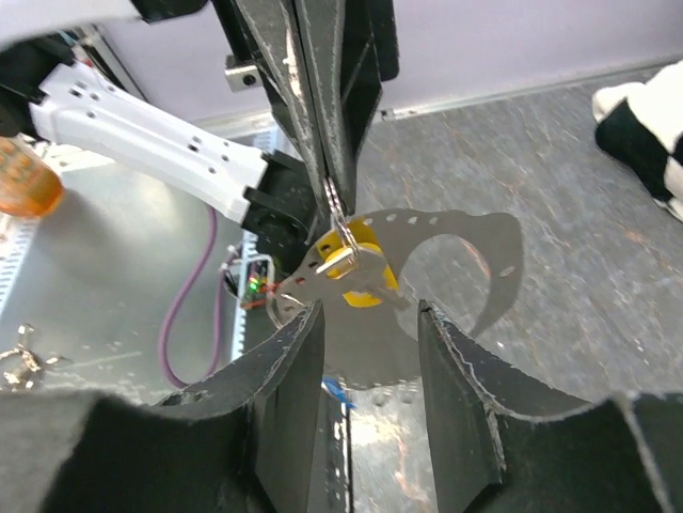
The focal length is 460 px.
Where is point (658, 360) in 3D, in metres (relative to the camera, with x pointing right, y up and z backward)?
(0.302, -0.099, -0.413)

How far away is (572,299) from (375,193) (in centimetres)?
27.6

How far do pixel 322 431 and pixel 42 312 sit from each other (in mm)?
419

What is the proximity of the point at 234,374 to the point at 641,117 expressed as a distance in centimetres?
53.8

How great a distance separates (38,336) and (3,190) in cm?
22.4

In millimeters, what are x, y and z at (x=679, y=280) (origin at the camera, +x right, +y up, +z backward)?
(349, -25, -449)

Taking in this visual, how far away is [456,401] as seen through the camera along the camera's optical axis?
0.081 metres

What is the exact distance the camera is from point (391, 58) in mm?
203

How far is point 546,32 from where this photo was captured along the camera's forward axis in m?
0.654

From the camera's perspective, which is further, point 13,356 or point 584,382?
point 13,356

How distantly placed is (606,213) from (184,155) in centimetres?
45.9

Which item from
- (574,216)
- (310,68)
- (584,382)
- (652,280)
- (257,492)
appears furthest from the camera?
(574,216)

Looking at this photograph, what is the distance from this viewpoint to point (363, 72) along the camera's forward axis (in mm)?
197

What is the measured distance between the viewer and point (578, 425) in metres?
0.038

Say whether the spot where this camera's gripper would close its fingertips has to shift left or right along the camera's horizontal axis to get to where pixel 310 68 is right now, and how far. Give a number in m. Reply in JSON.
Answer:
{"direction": "left", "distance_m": 0.020}

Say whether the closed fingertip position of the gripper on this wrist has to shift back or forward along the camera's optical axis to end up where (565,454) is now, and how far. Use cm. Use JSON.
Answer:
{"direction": "back", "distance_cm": 10.8}

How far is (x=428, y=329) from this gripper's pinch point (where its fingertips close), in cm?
3.2

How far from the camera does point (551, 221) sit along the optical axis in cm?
52.3

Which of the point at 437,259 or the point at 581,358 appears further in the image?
the point at 437,259

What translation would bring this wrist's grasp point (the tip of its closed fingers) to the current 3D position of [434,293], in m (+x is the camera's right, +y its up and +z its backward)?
(0.095, -0.024, -0.359)

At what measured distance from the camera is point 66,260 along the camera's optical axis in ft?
2.194

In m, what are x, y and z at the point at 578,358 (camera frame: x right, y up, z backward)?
(0.233, -0.100, -0.433)

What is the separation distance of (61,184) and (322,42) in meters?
0.737

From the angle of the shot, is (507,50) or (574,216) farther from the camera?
(507,50)

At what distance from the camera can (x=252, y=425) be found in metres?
0.065

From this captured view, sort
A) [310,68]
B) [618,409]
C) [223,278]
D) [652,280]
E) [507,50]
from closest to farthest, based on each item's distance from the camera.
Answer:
[618,409] < [310,68] < [652,280] < [223,278] < [507,50]

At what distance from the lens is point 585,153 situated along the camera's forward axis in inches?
22.17
